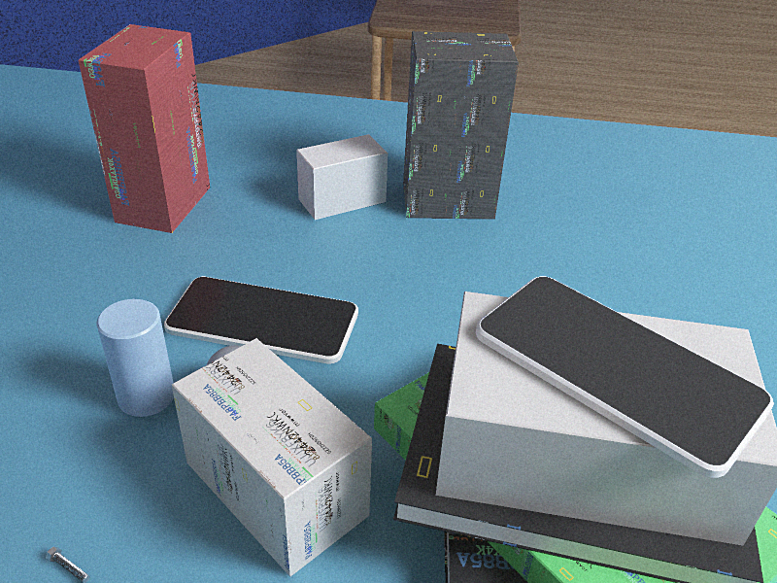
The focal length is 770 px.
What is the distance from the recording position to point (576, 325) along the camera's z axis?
17.26 inches

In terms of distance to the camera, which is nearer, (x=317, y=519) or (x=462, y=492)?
(x=462, y=492)

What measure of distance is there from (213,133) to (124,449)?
0.471 m

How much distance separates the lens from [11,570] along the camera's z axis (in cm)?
47.1

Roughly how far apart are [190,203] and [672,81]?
109.47 inches

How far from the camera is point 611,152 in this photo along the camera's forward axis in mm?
911

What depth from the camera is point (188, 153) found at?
29.65 inches

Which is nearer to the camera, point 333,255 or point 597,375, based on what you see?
point 597,375

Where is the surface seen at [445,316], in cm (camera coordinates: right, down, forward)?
(4.9, 2.2, 67.1)

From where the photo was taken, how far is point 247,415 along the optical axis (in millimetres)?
470

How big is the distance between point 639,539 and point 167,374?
34.0cm

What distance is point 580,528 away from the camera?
42.4 cm

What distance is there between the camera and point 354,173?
76.6 centimetres

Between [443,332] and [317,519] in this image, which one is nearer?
[317,519]

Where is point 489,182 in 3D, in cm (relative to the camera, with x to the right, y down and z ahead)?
(9.9, -10.8, 76.2)

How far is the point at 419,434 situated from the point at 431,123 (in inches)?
13.74

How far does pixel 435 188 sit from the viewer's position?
0.765m

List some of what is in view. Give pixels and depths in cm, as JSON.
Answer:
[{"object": "cylinder", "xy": [136, 357], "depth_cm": 53.2}]
